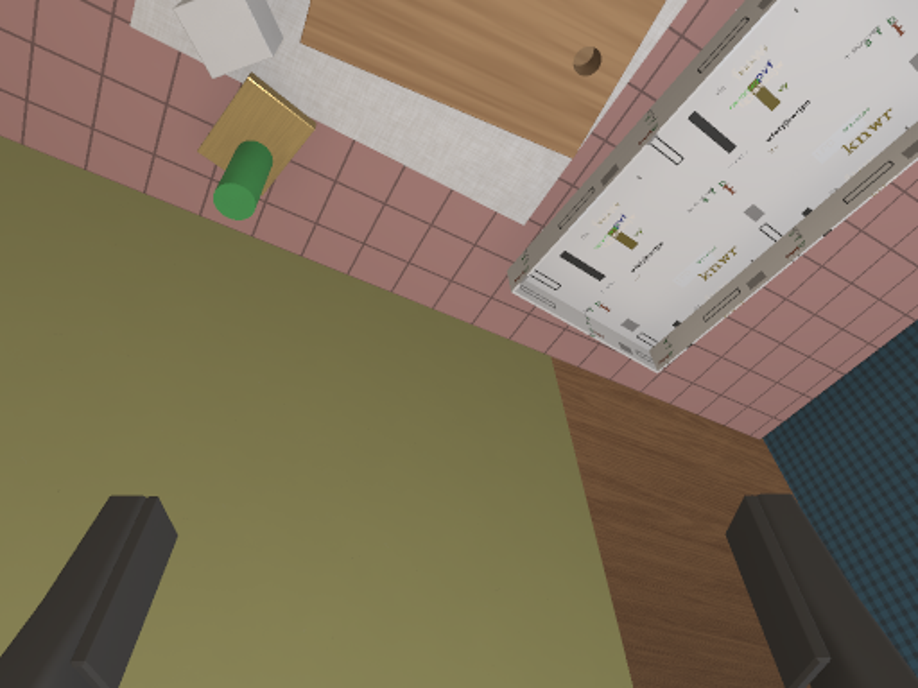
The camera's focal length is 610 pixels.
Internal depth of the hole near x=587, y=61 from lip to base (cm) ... 1.8
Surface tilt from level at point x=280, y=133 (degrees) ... 0
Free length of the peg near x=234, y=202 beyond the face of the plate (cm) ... 5.9
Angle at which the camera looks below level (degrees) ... 48
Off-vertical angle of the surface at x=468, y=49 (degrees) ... 90
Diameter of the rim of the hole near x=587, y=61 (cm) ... 1.5
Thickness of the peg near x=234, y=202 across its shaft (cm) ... 2.4
